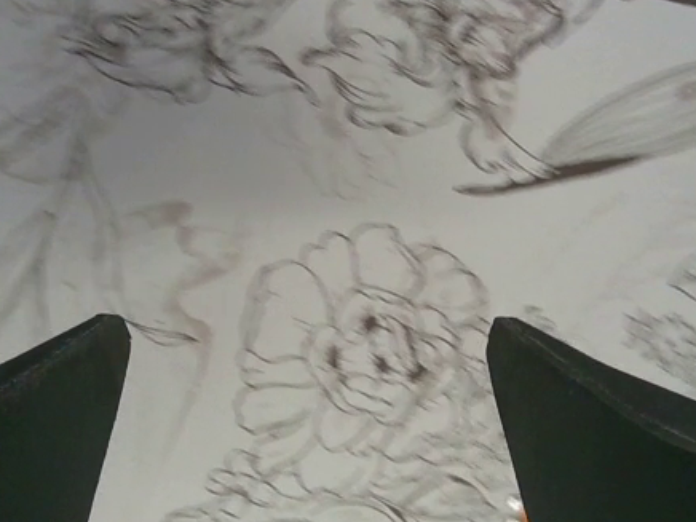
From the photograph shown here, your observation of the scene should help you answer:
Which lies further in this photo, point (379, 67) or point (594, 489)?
point (379, 67)

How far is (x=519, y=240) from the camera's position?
0.269m

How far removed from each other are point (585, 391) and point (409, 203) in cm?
15.9

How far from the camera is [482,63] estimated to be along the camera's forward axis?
262mm

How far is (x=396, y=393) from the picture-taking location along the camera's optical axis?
9.88 inches

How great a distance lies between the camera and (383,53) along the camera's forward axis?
0.812 feet

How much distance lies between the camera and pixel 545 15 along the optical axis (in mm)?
273

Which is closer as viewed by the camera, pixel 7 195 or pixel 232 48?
pixel 7 195

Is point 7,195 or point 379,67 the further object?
point 379,67

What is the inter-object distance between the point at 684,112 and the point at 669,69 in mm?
21

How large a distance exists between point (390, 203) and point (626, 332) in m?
0.127

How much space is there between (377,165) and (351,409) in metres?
0.096

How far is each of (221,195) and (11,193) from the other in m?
0.071

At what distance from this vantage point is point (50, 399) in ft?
0.346

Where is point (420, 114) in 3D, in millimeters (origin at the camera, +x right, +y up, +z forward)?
(29, 59, 253)

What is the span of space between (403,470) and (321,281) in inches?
3.27

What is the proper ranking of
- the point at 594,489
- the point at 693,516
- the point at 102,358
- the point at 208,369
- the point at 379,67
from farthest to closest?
the point at 379,67, the point at 208,369, the point at 102,358, the point at 594,489, the point at 693,516

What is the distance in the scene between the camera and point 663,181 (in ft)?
0.964

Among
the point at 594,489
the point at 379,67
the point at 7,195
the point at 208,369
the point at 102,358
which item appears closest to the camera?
the point at 594,489

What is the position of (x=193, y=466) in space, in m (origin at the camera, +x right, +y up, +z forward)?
(-0.056, -0.075, 0.225)

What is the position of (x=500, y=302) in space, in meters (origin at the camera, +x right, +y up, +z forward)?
(0.064, -0.017, 0.266)

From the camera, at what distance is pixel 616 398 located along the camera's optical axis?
0.095 m

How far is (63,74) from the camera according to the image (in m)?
0.208
